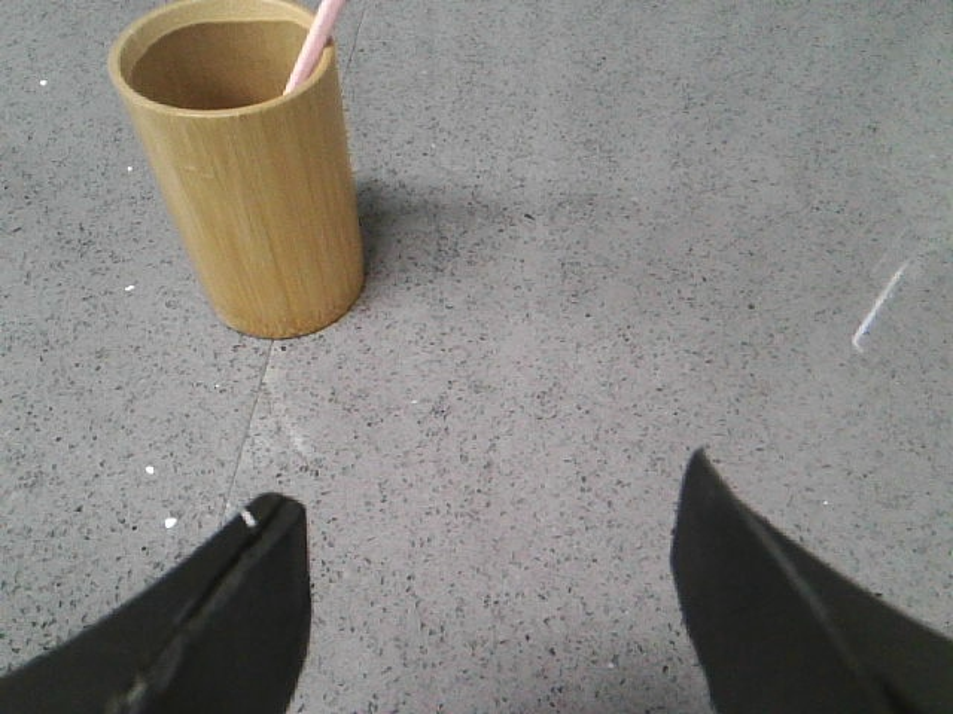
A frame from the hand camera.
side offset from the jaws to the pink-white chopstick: Left by 6 cm
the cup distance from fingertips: 20 cm
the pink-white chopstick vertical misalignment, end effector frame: Up by 8 cm
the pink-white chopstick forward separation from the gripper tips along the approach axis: 20 cm
